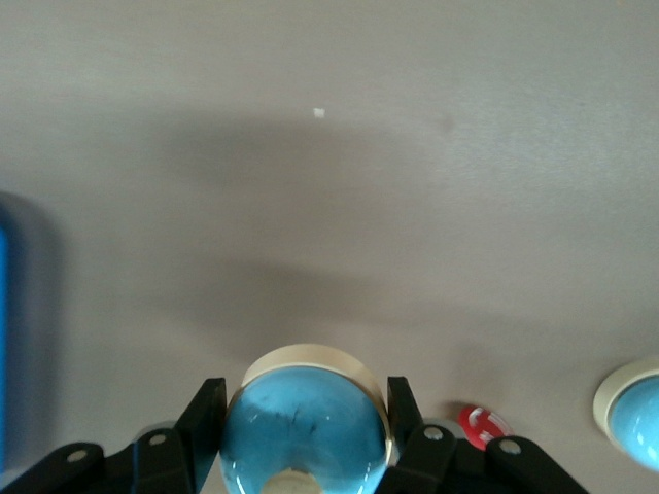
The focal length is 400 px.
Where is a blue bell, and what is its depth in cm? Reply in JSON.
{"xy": [300, 422], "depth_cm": 12.3}
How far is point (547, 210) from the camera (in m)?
0.225
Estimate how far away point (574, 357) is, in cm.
24.6
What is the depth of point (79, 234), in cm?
25.2
